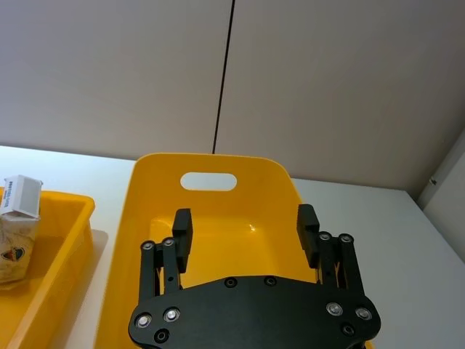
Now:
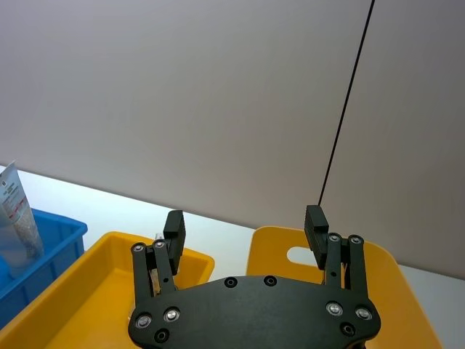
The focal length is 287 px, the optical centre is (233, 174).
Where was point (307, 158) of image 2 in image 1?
[198, 74]
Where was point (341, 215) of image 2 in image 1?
[240, 137]
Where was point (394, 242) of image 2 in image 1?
[292, 159]
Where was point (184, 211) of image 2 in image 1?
[65, 151]
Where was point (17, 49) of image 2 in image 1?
out of view
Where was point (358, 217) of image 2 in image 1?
[257, 136]
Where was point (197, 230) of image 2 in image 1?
[80, 170]
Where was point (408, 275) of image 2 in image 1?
[305, 189]
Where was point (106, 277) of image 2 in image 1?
out of view
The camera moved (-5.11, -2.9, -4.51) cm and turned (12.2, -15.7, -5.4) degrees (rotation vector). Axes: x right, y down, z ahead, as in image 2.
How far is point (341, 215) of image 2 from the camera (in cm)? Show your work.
Same point in image 1: (240, 137)
Lens distortion: small
With the camera's turn undone = (240, 137) rotated by (-12.2, 15.7, 5.4) degrees = (322, 203)
Disparity in x = 322 - 341 = -19 px
Pixels from centre = 322 - 233 = 89 px
Depth = (focal length * move right - pixels from centre * move ahead) / disparity = (287 * (-5.11) - 89 * (-4.51)) / (-19) = (-1466.57 - (-401.39)) / (-19) = -1065.18 / (-19) = 56.1 cm
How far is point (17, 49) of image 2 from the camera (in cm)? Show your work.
Same point in image 1: out of view, so can't triangulate
Depth by eye ~ 56.0 cm
